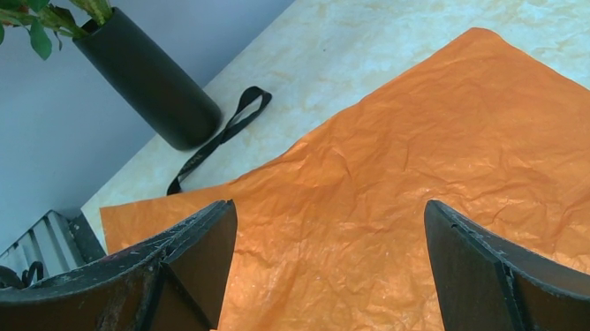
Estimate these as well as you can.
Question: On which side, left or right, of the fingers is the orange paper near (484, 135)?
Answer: right

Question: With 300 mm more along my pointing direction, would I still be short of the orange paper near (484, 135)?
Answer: no

